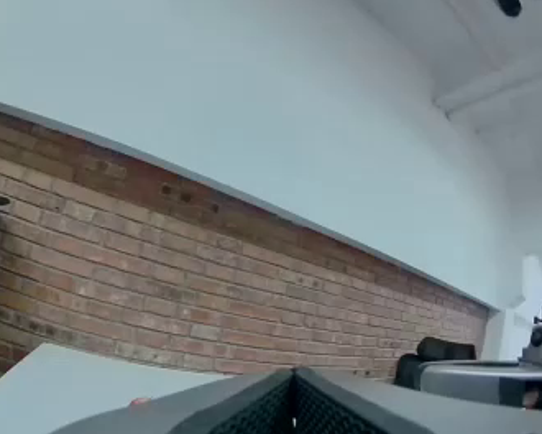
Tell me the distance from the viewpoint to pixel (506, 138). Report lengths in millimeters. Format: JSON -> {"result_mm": 1958}
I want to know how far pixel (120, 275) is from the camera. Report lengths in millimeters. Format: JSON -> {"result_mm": 749}
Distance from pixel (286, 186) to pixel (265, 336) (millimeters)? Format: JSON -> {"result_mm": 599}
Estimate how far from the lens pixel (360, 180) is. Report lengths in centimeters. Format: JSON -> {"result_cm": 111.0}
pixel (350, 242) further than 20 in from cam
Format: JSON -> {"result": true}
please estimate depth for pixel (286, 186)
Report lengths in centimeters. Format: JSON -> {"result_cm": 92.4}
